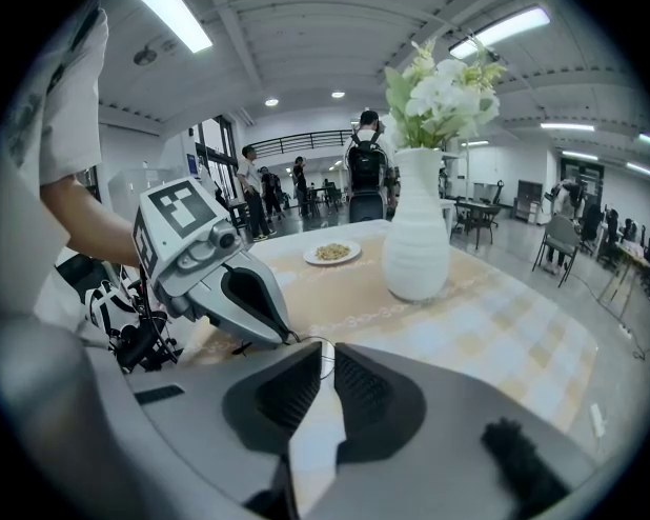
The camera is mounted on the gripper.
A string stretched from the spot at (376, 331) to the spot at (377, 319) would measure 20 mm.
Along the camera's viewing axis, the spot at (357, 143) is 1157 mm out.
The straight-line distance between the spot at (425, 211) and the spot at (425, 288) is 100 mm.
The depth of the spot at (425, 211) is 160 mm.
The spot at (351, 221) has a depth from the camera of 1453 mm.
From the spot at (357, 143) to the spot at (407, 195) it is 1351 mm.
